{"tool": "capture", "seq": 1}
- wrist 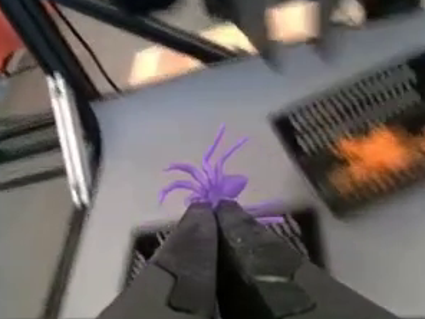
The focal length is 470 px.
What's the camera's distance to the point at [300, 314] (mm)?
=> 60mm
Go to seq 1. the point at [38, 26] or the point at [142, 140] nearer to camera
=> The point at [38, 26]
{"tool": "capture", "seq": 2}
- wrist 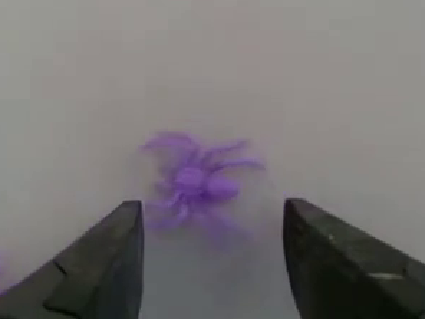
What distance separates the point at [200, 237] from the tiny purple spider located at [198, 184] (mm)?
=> 14mm
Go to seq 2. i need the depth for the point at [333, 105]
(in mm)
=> 134mm
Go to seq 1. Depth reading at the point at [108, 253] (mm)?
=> 457mm
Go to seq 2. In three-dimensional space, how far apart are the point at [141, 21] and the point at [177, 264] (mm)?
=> 68mm
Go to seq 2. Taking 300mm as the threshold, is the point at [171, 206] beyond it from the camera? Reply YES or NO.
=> NO
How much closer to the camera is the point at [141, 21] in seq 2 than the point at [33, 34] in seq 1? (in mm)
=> 357mm
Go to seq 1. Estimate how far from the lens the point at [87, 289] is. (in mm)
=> 434mm
